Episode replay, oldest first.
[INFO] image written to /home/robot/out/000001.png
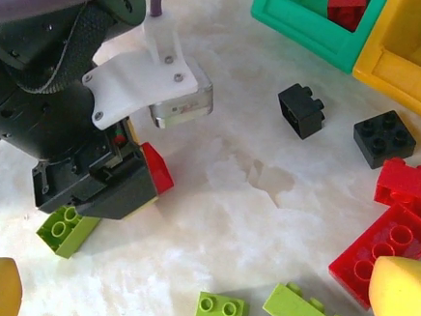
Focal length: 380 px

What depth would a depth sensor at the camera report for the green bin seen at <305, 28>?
It's roughly 32.1 cm from the lens.

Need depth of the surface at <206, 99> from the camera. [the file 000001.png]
24.7 cm.

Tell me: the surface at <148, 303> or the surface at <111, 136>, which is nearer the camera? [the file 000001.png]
The surface at <111, 136> sits closer.

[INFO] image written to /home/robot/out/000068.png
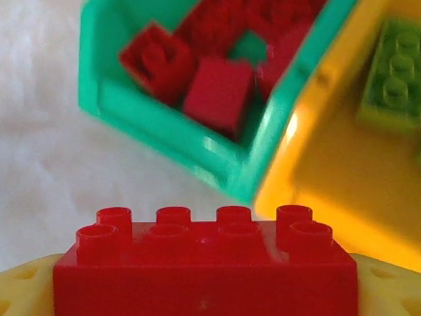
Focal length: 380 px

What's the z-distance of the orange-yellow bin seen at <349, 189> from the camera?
Looks like 22.1 cm.

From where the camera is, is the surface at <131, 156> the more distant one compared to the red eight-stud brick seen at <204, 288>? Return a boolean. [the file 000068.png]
true

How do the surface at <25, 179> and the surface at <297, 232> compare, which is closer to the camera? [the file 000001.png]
The surface at <297, 232> is closest.

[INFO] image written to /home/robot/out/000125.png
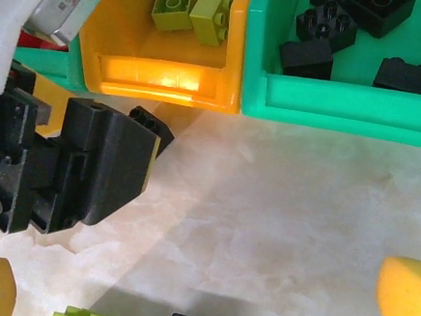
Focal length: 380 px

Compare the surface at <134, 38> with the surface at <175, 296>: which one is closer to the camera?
I'd say the surface at <175, 296>.

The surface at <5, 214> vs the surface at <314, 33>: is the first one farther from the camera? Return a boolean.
false

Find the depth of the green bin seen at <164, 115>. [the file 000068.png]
That's 20.3 cm.

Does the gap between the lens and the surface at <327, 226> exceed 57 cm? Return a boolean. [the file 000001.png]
false

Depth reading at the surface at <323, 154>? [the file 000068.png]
22.8 cm from the camera.

